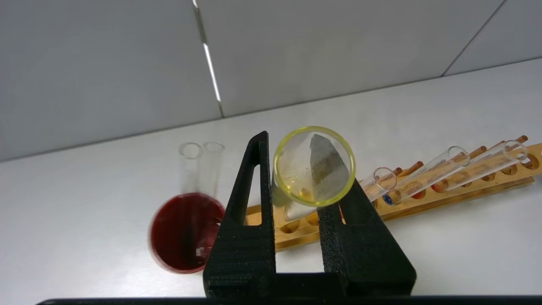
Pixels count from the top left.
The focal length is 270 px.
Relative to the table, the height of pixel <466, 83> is 0.0cm.
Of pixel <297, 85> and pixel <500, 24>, pixel <297, 85> is lower.
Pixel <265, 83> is 7.5cm above the table.
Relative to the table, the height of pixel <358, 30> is 14.9cm.
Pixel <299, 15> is 18.3cm above the table.
